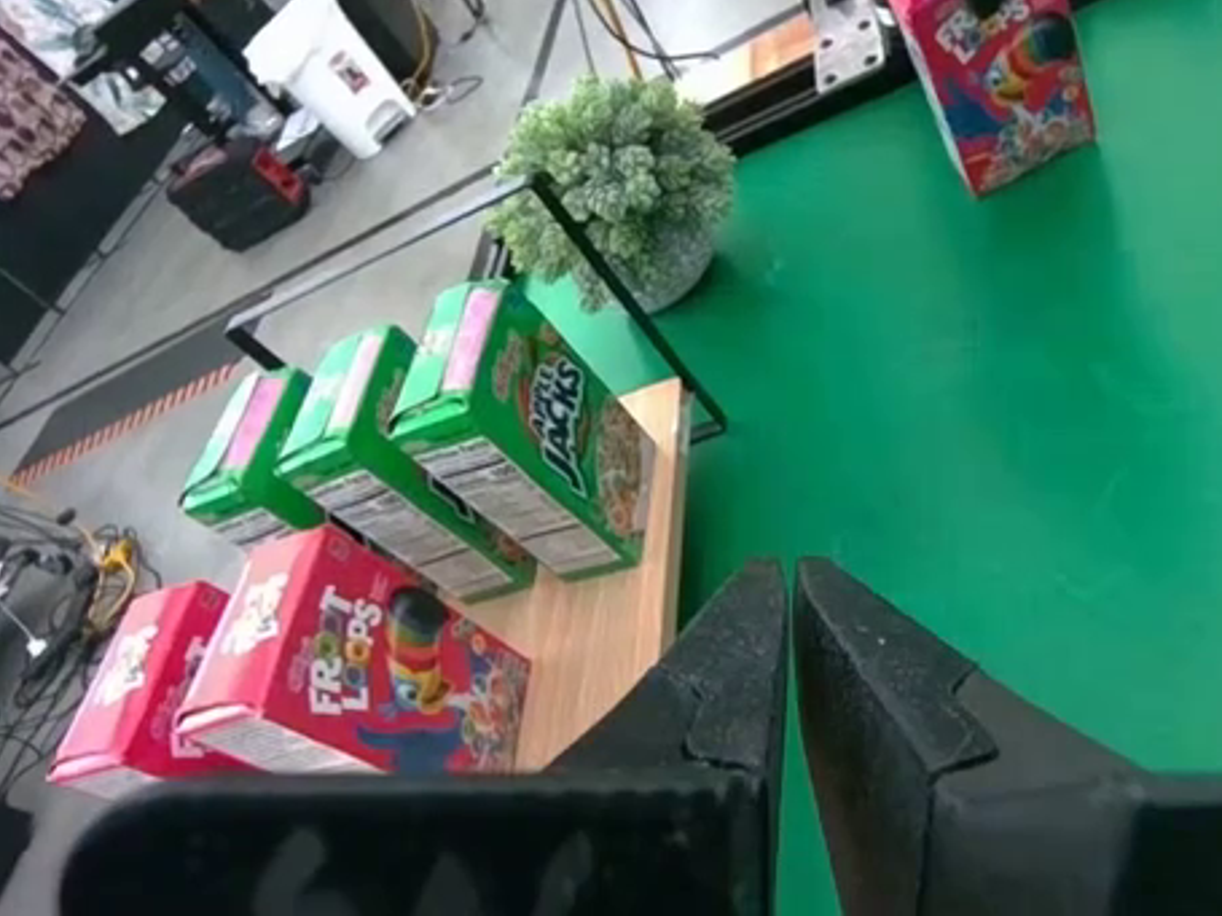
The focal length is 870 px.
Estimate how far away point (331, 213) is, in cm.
355.5
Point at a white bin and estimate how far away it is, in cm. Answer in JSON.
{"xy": [310, 57], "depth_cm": 341.6}
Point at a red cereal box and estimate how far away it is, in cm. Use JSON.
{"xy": [119, 753], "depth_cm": 29.1}
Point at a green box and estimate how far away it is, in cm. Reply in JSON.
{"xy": [345, 468], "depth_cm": 34.8}
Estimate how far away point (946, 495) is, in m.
0.386
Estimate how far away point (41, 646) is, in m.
2.455
